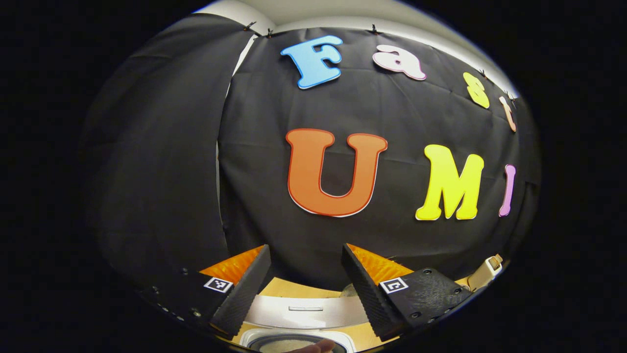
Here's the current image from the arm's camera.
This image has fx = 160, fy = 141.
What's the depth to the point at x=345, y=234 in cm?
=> 43.3 centimeters
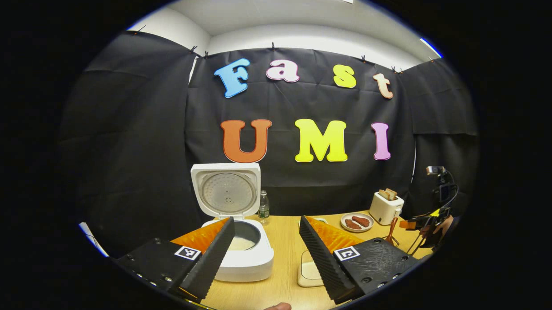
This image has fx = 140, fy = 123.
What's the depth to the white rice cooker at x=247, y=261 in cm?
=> 22.3 centimeters
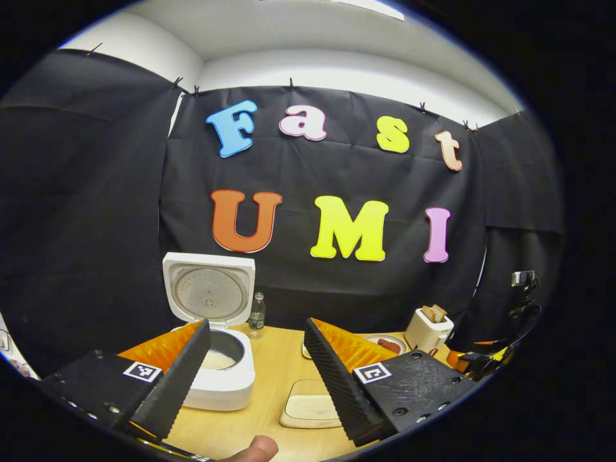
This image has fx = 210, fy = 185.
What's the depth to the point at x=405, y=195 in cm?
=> 83.0 centimeters
